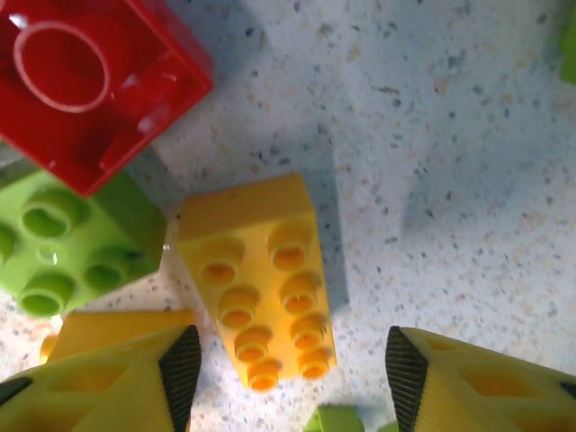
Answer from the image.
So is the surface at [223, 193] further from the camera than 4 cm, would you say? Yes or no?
yes
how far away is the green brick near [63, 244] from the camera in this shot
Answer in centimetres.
around 7.2 cm
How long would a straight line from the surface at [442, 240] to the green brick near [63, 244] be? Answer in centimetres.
around 10.7 cm
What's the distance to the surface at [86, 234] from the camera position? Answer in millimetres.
around 71 mm
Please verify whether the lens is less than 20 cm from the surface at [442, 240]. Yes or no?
yes
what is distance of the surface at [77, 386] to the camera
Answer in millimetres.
around 65 mm
